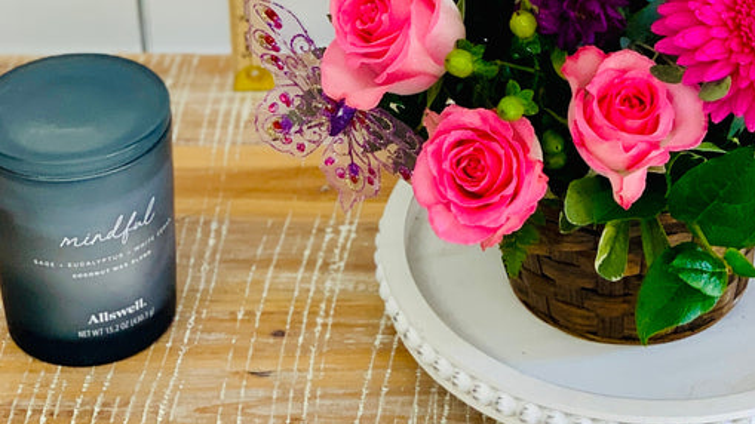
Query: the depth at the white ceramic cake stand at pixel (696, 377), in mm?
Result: Roughly 1065 mm from the viewpoint.
